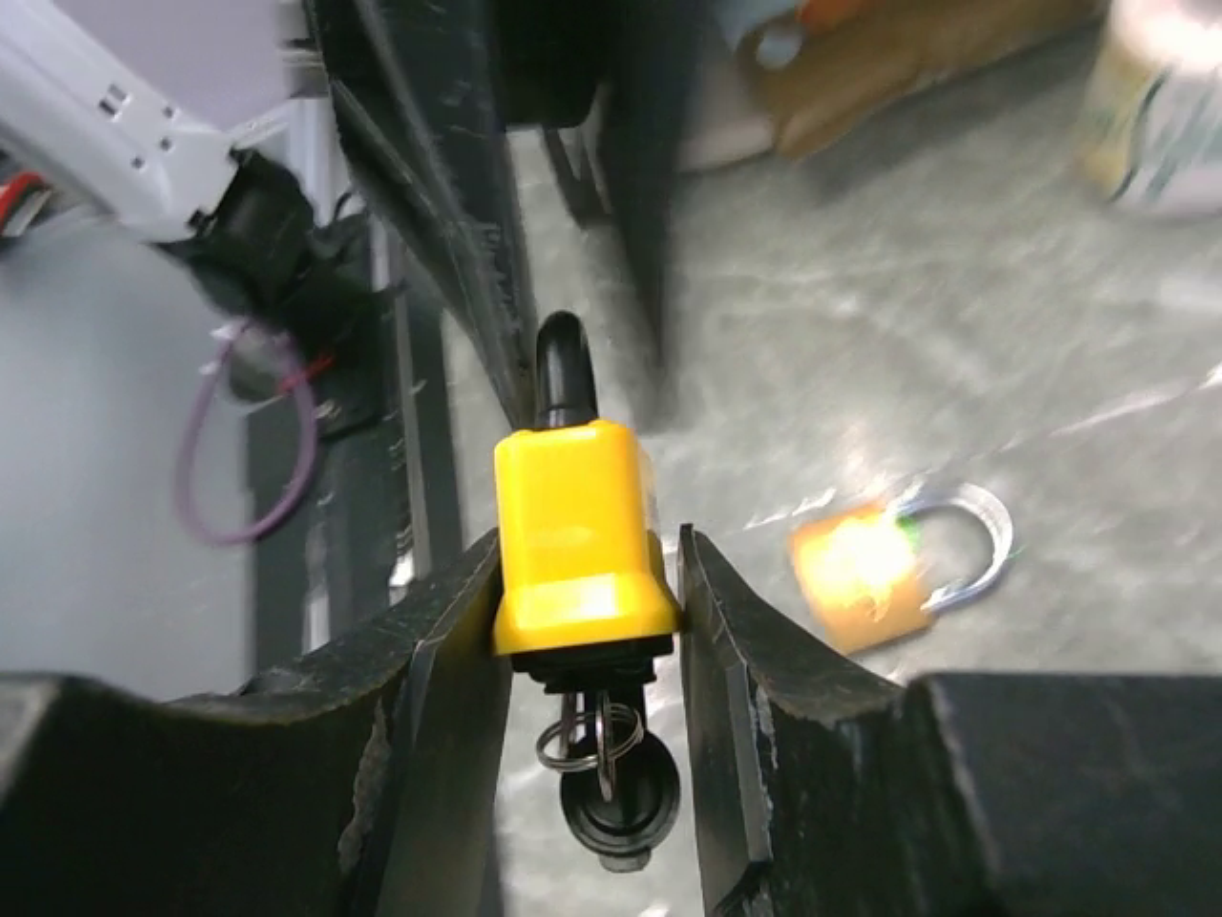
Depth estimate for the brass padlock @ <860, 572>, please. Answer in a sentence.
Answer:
From where the picture was taken, the brass padlock @ <860, 572> is about 36.9 cm away.
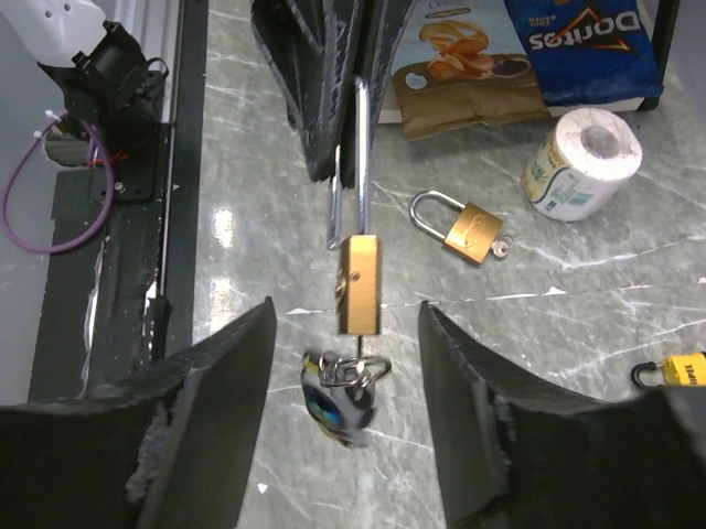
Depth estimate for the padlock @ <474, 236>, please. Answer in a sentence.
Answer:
From where the picture was taken, the padlock @ <474, 236> is about 51.6 cm away.
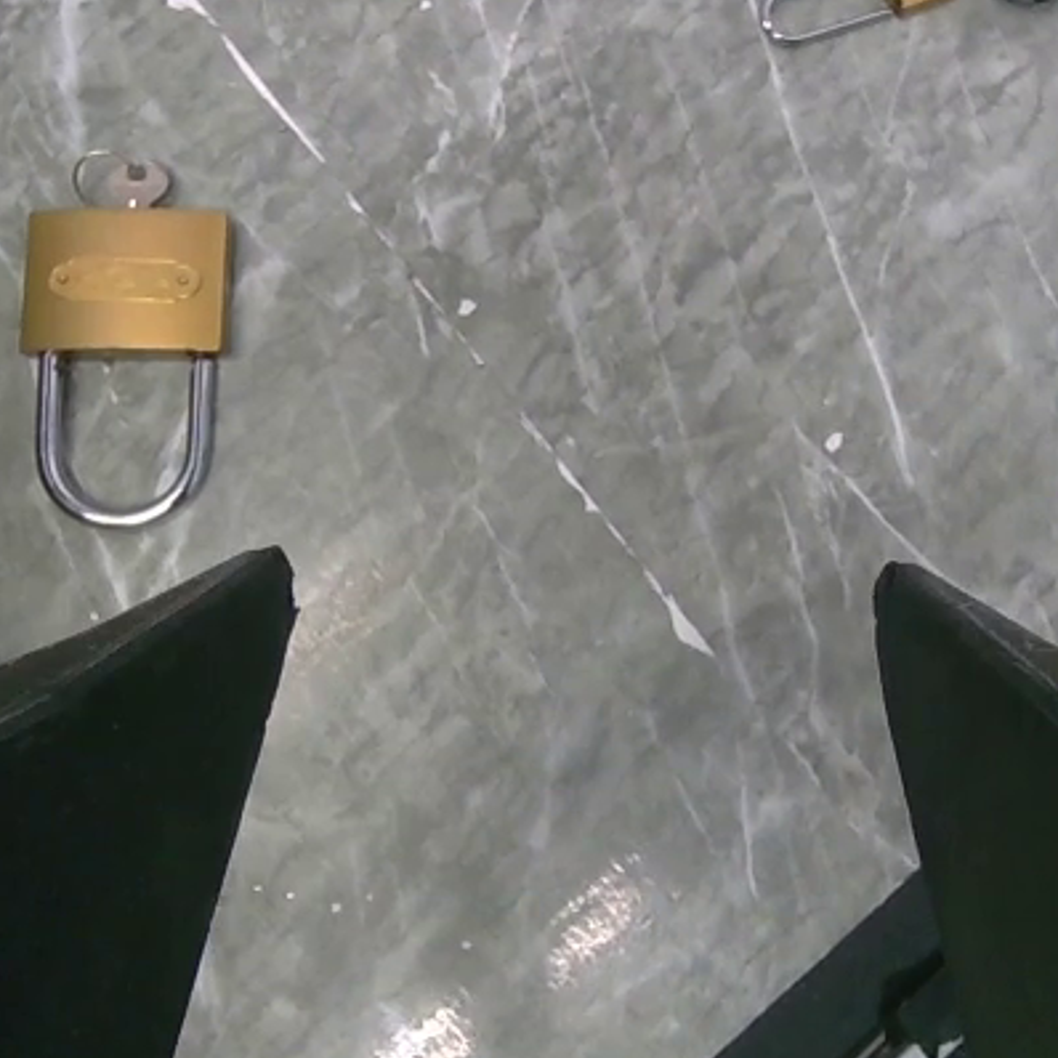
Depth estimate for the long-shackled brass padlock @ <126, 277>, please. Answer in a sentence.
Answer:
From where the picture was taken, the long-shackled brass padlock @ <126, 277> is about 35.2 cm away.
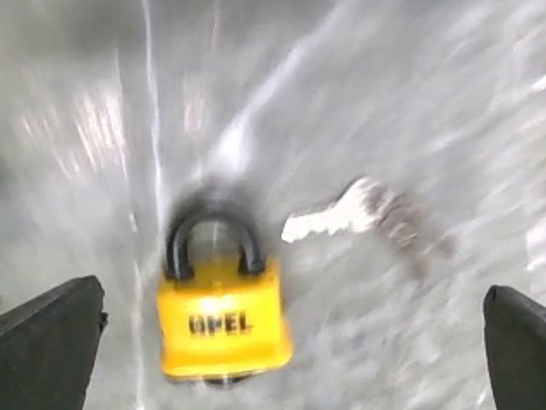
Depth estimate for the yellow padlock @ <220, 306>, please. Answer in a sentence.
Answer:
From where the picture was taken, the yellow padlock @ <220, 306> is about 23.9 cm away.
